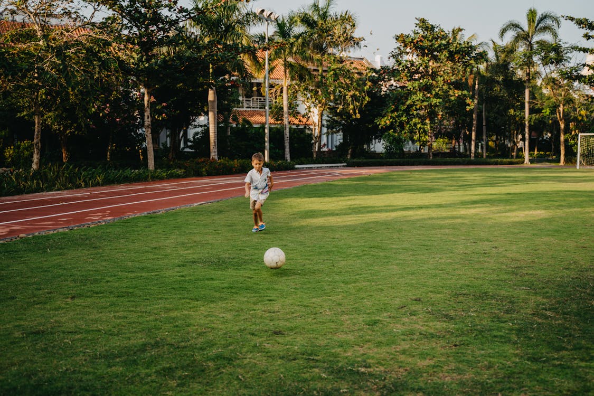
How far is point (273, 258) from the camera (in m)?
6.391
